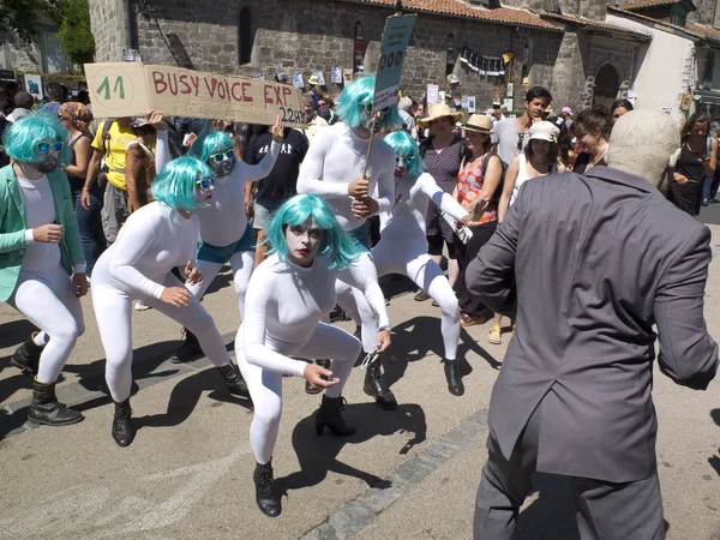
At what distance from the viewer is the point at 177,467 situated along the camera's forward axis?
3307 mm

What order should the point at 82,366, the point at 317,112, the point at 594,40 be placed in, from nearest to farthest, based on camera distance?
1. the point at 82,366
2. the point at 317,112
3. the point at 594,40

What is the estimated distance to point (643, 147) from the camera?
1.85m

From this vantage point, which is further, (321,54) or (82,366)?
(321,54)

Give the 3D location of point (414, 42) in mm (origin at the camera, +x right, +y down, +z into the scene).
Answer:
(2184, -9096, 24562)

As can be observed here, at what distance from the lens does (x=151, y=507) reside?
2963 mm

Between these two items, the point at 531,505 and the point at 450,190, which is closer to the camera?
the point at 531,505

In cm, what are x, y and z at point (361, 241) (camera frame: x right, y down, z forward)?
(1, -20, 439)

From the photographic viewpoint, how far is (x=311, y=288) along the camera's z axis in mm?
2998

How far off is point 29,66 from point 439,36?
37735 millimetres

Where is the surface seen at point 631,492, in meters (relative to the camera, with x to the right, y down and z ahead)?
(0.84, 0.69, 1.90)

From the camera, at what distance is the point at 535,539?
9.18 feet

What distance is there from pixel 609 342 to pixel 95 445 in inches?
115

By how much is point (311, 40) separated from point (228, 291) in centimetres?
1748

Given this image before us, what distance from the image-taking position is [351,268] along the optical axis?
133 inches

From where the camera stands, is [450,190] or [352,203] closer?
[352,203]

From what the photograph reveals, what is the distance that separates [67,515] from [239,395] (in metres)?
1.40

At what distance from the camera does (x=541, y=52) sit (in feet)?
96.0

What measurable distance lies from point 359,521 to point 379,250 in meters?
2.14

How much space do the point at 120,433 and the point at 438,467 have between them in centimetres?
182

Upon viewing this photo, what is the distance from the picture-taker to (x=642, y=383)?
1882mm

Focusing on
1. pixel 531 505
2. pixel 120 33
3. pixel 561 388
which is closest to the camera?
pixel 561 388

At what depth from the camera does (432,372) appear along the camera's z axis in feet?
15.3
